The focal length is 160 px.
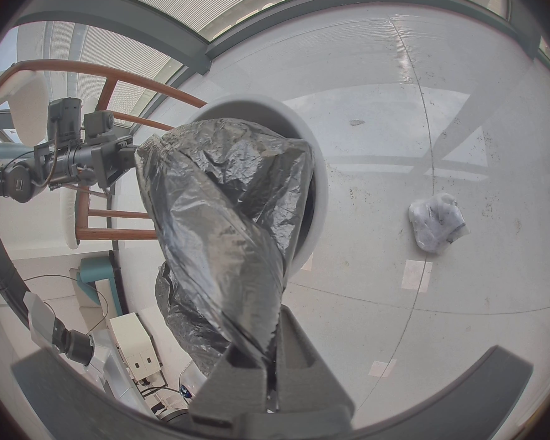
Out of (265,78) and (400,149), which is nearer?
(400,149)

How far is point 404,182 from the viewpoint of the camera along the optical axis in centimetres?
27.5

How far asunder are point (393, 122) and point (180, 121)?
0.92 meters

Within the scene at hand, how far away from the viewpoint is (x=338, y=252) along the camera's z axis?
1.134ft

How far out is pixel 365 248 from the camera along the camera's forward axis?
0.32m

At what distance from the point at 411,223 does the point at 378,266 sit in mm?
113

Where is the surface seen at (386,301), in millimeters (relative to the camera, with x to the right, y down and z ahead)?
(244, 177, 289)

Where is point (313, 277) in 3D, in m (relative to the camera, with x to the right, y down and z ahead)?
(0.092, 0.137, 0.373)

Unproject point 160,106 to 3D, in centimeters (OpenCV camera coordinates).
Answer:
(-84.9, -84.6, 89.7)

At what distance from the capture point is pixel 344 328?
1.084 ft

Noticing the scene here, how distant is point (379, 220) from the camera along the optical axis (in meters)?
0.30

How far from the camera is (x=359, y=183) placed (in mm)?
322

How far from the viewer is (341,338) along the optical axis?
33.1 cm

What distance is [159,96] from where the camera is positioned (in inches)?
32.72

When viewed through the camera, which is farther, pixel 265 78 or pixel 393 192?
pixel 265 78

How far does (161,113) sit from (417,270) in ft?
4.97

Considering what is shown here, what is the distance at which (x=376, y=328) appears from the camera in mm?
292

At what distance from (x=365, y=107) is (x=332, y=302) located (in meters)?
0.46

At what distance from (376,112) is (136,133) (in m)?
1.92

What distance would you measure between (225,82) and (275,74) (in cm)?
25.6

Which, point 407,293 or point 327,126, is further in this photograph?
point 327,126
